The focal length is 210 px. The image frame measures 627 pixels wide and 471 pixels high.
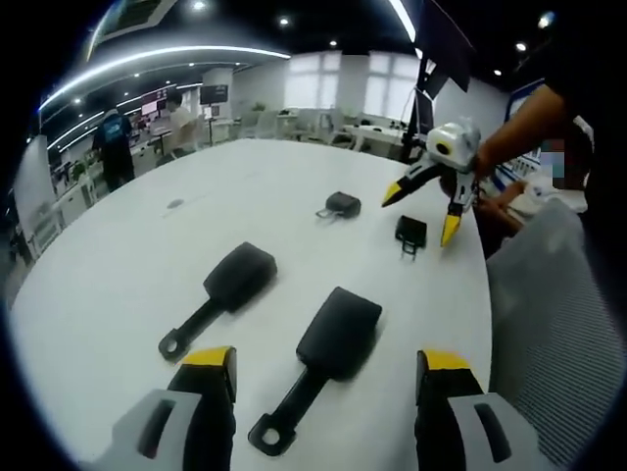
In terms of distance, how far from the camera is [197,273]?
23.2 centimetres

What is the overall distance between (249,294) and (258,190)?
28.8cm

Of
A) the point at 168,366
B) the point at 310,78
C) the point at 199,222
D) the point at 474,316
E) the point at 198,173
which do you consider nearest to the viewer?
the point at 168,366

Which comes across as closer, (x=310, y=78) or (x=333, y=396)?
(x=333, y=396)

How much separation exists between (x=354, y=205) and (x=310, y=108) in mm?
5153

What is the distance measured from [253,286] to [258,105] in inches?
238.01

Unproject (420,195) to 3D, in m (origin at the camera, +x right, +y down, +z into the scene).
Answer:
(0.262, -0.153, 0.493)

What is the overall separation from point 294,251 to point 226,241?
0.342 ft

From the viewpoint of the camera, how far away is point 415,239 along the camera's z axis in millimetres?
300

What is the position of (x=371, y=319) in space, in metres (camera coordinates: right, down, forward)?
(0.044, 0.058, 0.175)

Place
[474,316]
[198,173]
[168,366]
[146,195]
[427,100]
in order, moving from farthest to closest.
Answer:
[427,100] → [198,173] → [146,195] → [474,316] → [168,366]

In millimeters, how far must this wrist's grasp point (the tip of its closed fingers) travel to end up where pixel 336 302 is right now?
72

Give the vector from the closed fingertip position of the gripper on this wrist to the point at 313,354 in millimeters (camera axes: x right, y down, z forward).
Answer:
(-10, 20, 34)

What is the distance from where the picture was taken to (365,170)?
611mm

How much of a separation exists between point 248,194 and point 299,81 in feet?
17.649

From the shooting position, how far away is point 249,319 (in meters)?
0.194

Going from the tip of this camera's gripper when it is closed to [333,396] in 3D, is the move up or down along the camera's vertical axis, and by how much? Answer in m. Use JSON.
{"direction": "down", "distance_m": 0.059}

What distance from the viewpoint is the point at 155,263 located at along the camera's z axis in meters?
0.234

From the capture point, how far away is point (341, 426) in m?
0.123

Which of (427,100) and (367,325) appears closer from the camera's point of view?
(367,325)

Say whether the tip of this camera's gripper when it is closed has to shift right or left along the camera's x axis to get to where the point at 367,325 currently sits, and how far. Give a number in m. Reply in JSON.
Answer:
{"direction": "right", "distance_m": 0.037}

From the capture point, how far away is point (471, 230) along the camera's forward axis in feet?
1.255

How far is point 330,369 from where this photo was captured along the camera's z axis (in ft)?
0.477

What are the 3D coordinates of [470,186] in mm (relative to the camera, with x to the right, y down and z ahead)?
(230, -103, 250)

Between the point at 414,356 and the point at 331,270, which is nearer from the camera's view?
the point at 414,356

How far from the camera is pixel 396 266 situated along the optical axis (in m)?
0.272

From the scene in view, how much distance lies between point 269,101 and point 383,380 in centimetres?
601.5
